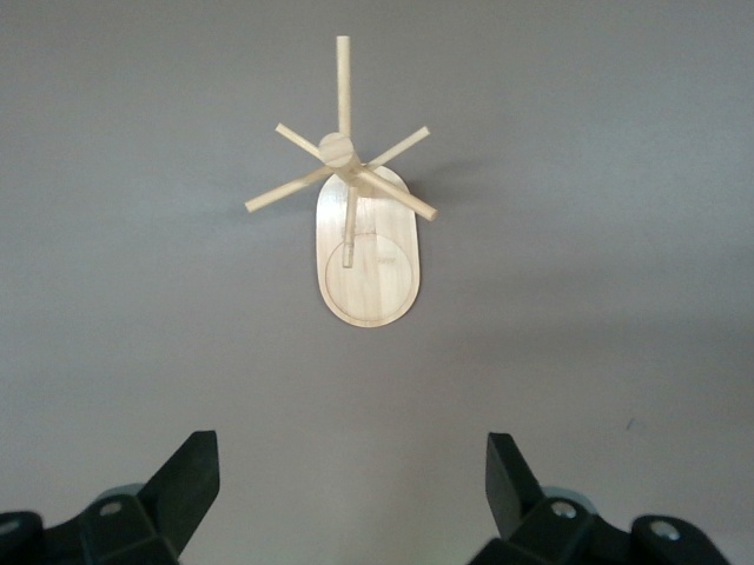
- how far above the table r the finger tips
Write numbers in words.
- Forty-seven centimetres
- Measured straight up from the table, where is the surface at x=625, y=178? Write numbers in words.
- Zero centimetres
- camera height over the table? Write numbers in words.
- Sixty-two centimetres
